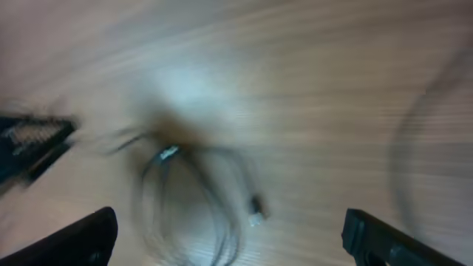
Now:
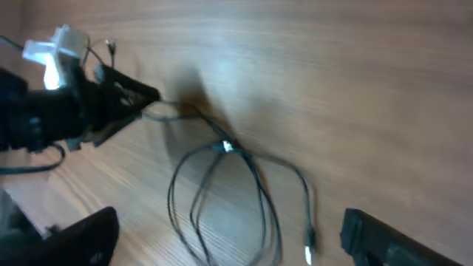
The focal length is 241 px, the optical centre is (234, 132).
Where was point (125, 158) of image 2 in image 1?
[90, 199]
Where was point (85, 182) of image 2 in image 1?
hidden
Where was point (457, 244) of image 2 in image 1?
[351, 157]
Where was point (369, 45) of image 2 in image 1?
[242, 27]
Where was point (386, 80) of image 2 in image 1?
[262, 49]
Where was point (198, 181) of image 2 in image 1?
[153, 192]
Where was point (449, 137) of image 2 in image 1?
[317, 76]
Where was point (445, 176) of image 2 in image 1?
[326, 107]
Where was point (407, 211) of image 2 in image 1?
[312, 147]
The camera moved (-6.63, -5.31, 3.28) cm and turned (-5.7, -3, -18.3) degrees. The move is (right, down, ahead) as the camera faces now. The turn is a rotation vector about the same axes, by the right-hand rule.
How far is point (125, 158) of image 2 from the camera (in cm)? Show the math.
In image 1: (90, 199)
Lens distortion: small
Without the rotation = (90, 199) rotated by (5.7, 3, 18.3) degrees = (99, 128)
Shift in y = 128 - 158 = -30 px
Pixels from centre = 128 - 132 = -4 px
Depth = (focal length · move down - pixels from centre · move ahead) / shift = (241 · (-5.31) - (-4) · 3.28) / (-30) = (-1279.71 - (-13.12)) / (-30) = -1266.59 / (-30) = 42.2 cm
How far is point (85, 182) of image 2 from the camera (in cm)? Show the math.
In image 1: hidden, so can't triangulate
Depth ≈ 49.8 cm
